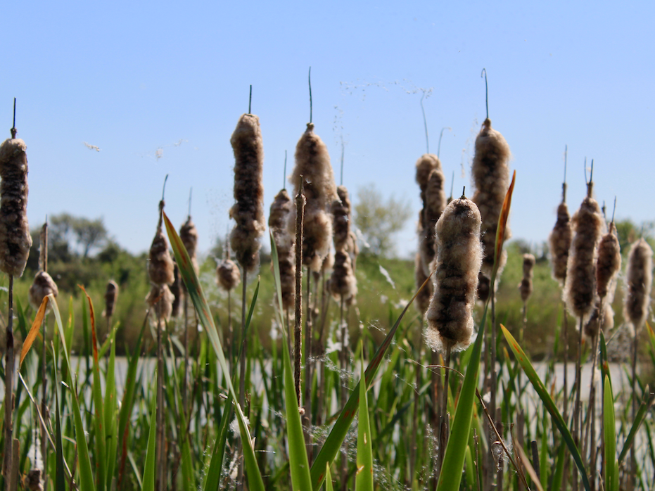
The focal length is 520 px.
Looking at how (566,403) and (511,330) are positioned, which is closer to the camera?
(566,403)

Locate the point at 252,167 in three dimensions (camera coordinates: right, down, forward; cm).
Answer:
(-22, -23, 154)

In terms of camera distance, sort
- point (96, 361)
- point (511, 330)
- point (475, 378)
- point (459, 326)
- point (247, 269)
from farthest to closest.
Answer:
point (511, 330) → point (247, 269) → point (96, 361) → point (459, 326) → point (475, 378)

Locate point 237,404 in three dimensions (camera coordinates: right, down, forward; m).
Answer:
(-0.11, 0.19, 0.64)

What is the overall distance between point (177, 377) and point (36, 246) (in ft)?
20.6

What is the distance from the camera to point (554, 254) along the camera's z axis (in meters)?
2.16

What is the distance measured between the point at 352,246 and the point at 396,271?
12.3 meters

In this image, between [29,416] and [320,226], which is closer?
[320,226]

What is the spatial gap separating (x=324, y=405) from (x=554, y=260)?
4.48 ft

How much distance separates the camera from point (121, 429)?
1392 mm

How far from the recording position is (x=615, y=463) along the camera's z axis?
3.25ft

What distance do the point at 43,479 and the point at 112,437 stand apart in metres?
0.90

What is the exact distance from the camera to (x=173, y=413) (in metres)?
2.28

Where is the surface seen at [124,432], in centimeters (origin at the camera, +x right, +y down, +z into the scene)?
(-50, 46, 130)

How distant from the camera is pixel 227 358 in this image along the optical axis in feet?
9.09

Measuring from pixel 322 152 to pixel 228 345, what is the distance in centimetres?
122

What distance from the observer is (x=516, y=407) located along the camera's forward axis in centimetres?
226

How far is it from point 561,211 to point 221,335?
1648 mm

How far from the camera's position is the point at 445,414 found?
1.03 m

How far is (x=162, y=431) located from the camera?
1814 millimetres

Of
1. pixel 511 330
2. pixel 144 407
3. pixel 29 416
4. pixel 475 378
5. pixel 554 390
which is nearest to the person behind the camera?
pixel 475 378

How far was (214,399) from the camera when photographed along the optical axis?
231 centimetres

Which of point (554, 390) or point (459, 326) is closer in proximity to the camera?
point (459, 326)
